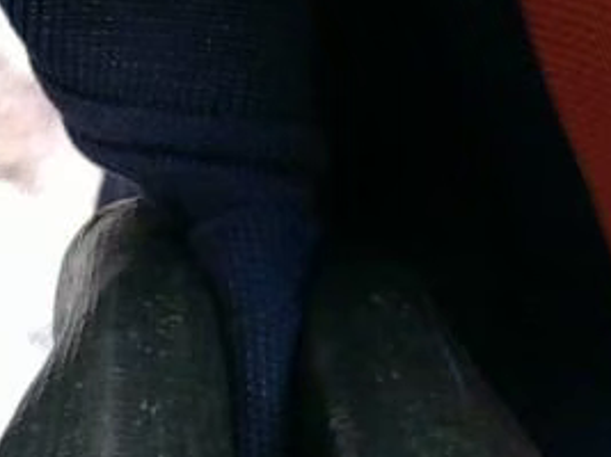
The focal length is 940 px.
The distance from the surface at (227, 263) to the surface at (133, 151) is 1.1 cm.
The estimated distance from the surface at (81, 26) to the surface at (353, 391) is 3.3 cm.
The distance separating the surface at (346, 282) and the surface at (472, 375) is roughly 1.1 cm.
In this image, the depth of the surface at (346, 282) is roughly 7.0 cm.
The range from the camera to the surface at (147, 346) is 6.1 cm.
